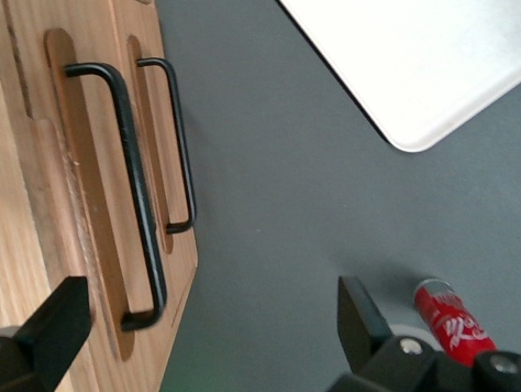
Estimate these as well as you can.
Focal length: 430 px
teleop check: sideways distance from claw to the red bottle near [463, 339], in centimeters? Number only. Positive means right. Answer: 24.7
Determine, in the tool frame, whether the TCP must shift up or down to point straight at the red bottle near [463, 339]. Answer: down
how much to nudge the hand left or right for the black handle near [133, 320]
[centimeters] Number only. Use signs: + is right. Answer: -5.4
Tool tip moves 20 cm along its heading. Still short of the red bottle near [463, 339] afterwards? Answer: yes
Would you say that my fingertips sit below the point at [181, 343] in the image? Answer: no
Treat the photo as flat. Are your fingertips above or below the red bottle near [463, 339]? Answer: above
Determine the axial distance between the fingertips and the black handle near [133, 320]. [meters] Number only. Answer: 0.100
